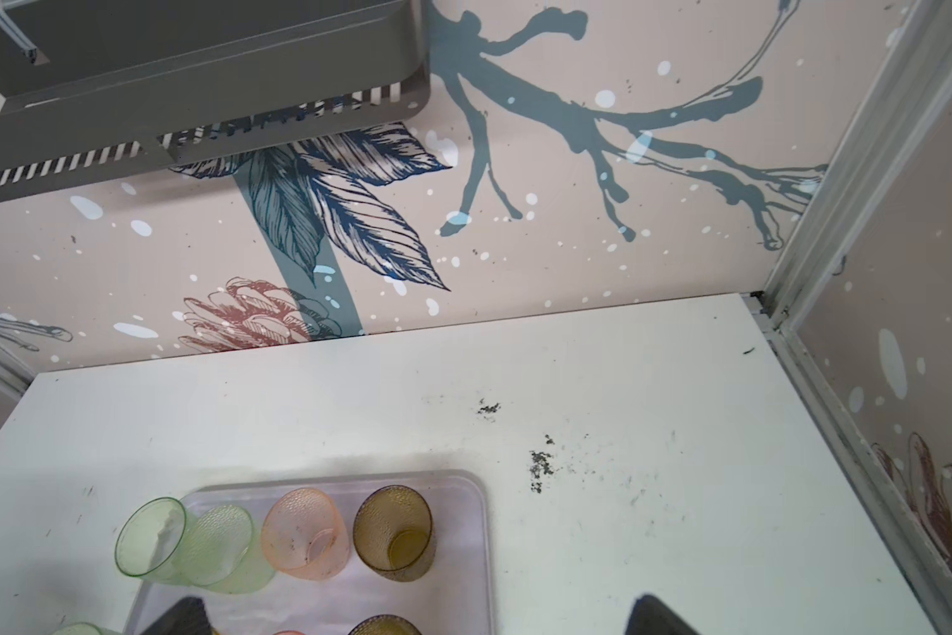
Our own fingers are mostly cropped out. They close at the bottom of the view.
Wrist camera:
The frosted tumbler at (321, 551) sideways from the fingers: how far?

Left by 0.092 metres

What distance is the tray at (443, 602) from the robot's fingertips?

0.353 metres

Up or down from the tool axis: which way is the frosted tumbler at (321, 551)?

Down

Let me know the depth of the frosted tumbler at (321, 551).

0.419 metres

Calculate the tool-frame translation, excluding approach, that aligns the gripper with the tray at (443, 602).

Right by 0.027 metres, then down by 0.282 metres

